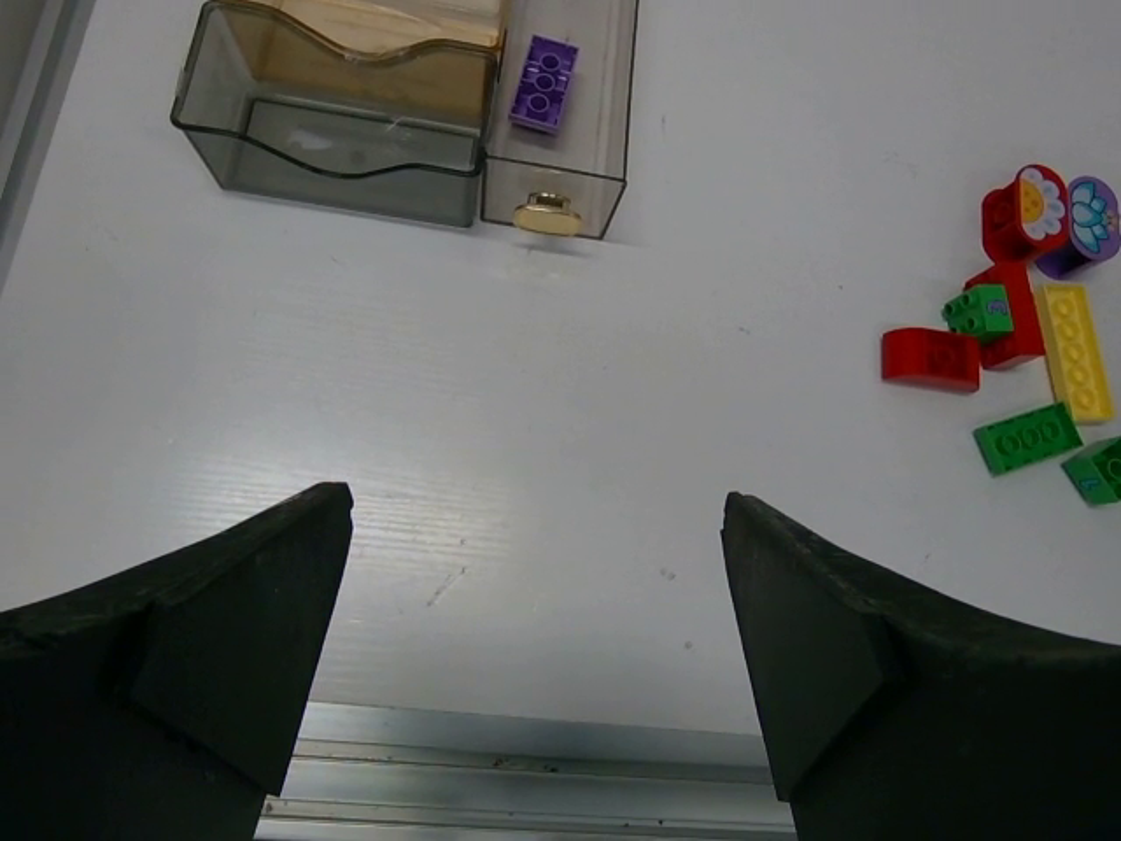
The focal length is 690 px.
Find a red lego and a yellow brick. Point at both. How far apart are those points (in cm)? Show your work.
Red lego: pixel (923, 358), depth: about 42.3 cm
Yellow brick: pixel (1079, 381), depth: about 44.8 cm
Offset in the image plane: about 11.8 cm
Depth offset = 44.8 - 42.3 = 2.5 cm
Total distance = sqrt(offset in the image plane^2 + depth offset^2) = sqrt(11.8^2 + 2.5^2) = 12.1 cm
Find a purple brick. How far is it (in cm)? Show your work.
Pixel: (547, 74)
Opposite edges: (521, 78), (568, 91)
Apparent size = sqrt((568 - 521)^2 + (91 - 78)^2) = 49 px
Real size: about 3.1 cm
Distance from the camera = focal length * real size / apparent size = 690 * 3.1 / 49 = 43.7 cm
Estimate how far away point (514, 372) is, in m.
0.408
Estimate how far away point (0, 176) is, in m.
0.400
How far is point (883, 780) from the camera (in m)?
0.076
